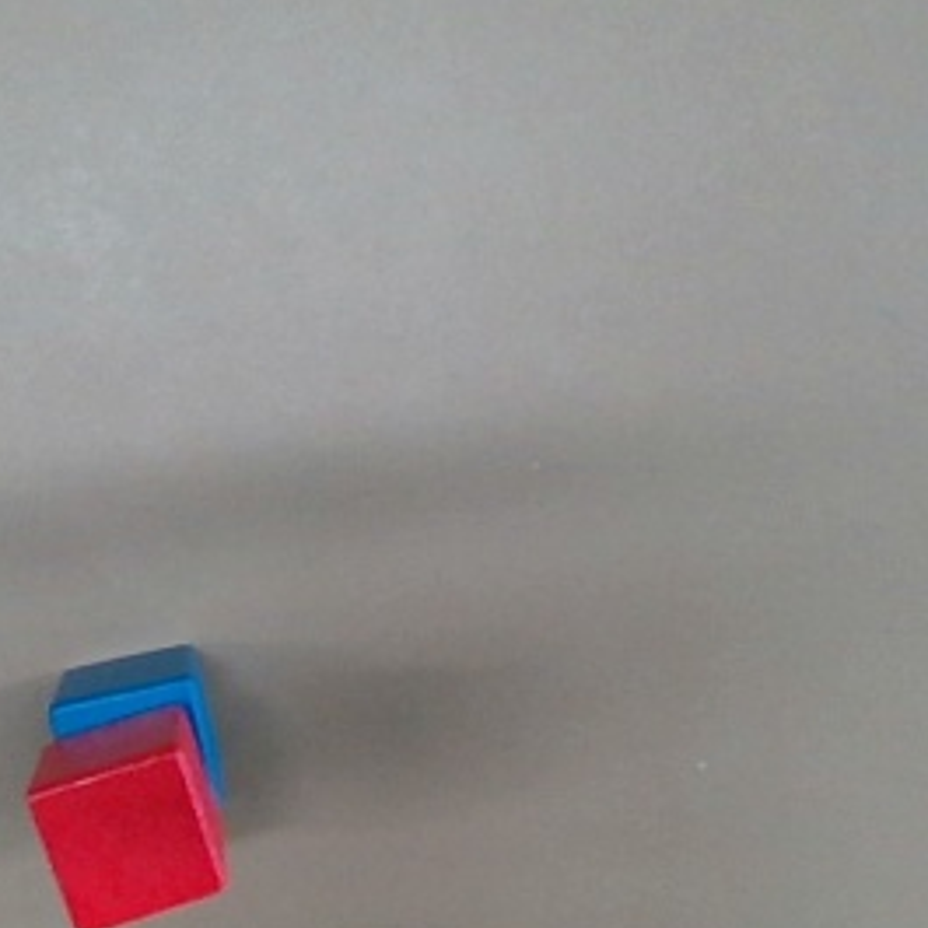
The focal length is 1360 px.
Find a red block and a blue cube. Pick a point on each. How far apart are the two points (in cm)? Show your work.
Red block: at (124, 803), depth ~ 40.4 cm
Blue cube: at (106, 691), depth ~ 45.6 cm
Difference across the image ~ 3.2 cm
Depth difference = 45.6 - 40.4 = 5.2 cm
Total distance = sqrt(difference across the image**2 + depth difference**2) = sqrt(3.2**2 + 5.2**2) = 6.1 cm
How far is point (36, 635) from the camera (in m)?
0.493
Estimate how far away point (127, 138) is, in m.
0.461
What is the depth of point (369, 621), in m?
0.498
